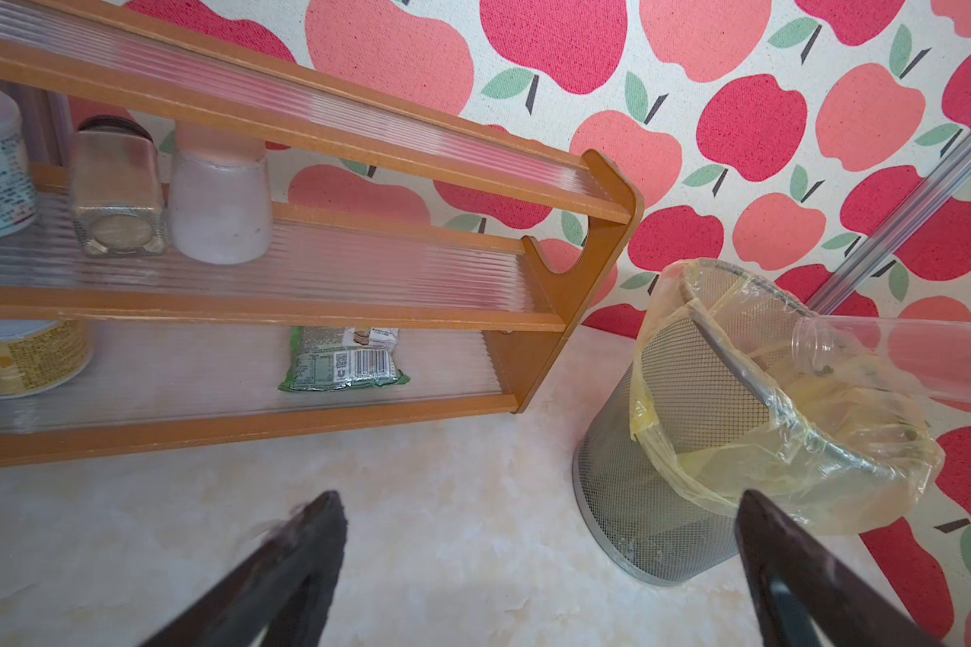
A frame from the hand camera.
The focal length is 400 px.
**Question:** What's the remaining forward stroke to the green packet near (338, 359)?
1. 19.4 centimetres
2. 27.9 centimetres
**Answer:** 2

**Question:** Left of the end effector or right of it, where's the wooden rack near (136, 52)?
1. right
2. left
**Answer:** 2

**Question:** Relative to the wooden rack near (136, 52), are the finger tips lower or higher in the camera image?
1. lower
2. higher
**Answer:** 1

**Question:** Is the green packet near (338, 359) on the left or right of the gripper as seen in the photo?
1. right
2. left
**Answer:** 2

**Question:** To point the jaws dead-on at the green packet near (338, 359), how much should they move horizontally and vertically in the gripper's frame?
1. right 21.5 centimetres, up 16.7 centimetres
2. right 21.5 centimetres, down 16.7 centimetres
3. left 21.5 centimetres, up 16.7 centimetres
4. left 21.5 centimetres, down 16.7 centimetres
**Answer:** 4

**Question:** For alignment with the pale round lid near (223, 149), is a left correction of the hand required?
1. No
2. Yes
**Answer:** 2

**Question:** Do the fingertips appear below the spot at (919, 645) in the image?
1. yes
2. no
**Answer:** 2

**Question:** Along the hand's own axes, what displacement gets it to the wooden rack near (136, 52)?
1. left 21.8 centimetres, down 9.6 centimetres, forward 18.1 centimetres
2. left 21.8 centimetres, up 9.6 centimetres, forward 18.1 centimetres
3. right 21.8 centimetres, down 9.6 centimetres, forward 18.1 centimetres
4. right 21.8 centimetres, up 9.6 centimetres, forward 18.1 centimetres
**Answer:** 2

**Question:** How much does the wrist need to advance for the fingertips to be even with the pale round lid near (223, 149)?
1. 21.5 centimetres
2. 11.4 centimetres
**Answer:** 1

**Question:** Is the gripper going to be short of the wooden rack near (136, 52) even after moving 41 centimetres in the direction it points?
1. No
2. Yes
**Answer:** 1

